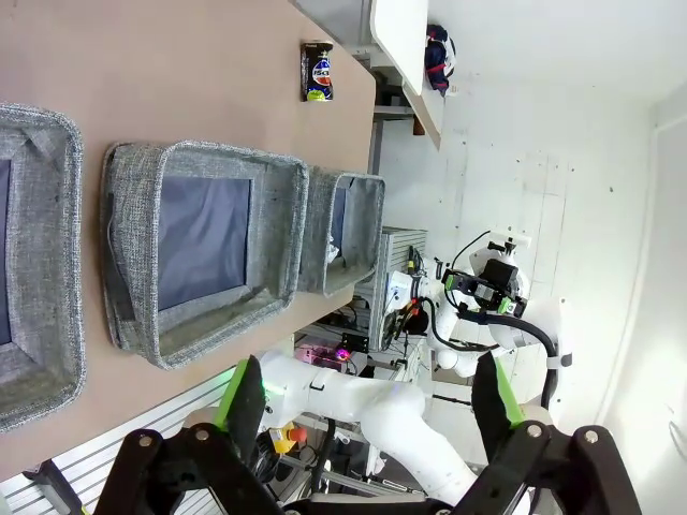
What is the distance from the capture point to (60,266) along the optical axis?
0.799 feet

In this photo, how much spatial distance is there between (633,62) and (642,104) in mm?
817

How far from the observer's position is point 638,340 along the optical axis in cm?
252.0

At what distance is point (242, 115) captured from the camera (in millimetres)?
507

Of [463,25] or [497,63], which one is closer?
[463,25]

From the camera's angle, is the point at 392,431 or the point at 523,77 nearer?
the point at 392,431

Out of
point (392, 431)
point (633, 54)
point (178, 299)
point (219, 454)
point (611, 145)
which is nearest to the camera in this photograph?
point (219, 454)

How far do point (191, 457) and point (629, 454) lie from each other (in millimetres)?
3211

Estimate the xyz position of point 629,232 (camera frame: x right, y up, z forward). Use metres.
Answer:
(2.434, 0.266, 2.735)

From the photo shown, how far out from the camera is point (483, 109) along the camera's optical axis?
3.174 meters

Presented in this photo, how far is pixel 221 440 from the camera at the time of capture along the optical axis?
9.5 cm

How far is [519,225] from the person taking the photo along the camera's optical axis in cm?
315.4

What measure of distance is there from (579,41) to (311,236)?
2.523m

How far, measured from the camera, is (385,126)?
11.596 ft

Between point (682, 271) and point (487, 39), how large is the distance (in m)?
2.144

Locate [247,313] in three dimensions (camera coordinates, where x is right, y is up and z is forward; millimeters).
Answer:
(-131, -67, 499)

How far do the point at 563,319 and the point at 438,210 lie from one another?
110.54 inches

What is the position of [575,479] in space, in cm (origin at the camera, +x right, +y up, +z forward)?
(6.2, -5.9, 8.2)

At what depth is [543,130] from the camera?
298.8cm

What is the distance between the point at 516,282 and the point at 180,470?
665mm

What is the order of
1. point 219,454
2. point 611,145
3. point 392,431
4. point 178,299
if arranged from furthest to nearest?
point 611,145
point 392,431
point 178,299
point 219,454

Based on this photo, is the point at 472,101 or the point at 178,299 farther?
the point at 472,101

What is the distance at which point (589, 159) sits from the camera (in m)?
2.847
